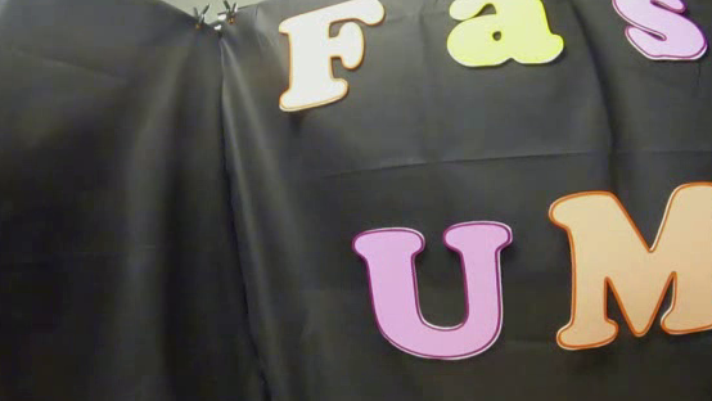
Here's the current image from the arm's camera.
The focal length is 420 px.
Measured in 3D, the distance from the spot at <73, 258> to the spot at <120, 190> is 0.183 m.
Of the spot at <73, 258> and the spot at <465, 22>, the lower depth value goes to the spot at <73, 258>.
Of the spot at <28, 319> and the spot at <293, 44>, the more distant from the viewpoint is the spot at <293, 44>.
